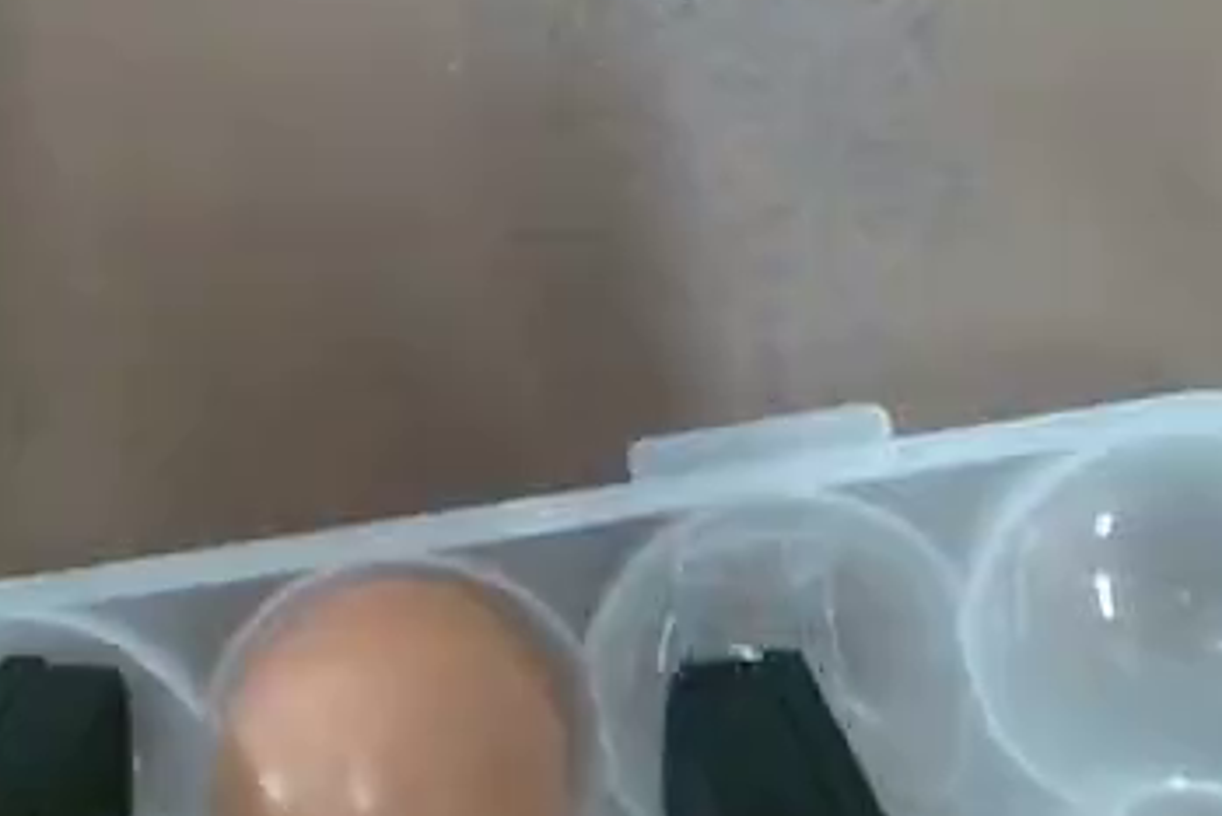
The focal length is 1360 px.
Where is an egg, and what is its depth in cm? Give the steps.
Location: (393, 796)
Edges: (215, 798), (572, 798)
Size in the image = 572 - 215 = 357 px
Real size ≈ 4.1 cm
Distance from the camera = focal length * real size / size in the image = 1360 * 4.1 / 357 = 15.6 cm
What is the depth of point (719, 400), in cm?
19.0
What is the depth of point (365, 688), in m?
0.152
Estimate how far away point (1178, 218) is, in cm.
18.7
